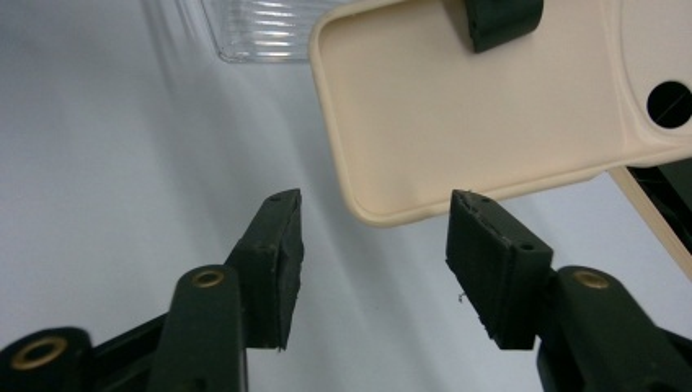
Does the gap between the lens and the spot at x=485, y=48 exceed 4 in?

Yes

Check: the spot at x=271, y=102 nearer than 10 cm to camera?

No

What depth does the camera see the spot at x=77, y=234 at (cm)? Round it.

Roughly 15 cm

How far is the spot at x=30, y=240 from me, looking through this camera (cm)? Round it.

Roughly 15 cm

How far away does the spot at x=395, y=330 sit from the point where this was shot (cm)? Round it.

Roughly 19 cm

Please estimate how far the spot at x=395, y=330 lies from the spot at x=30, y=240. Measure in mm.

Roughly 174 mm

